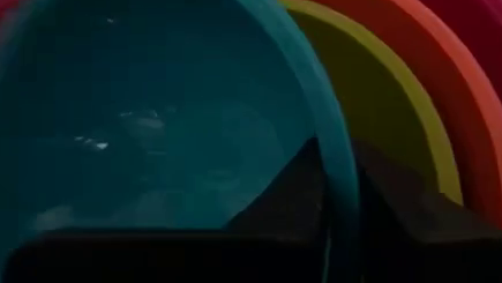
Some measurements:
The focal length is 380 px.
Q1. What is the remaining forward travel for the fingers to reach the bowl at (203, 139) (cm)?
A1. The axial distance from the jaws to the bowl at (203, 139) is 3.0 cm.

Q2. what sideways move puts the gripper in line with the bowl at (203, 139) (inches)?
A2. The sideways correction needed to align the end effector with the bowl at (203, 139) is 1.8 in to the left.

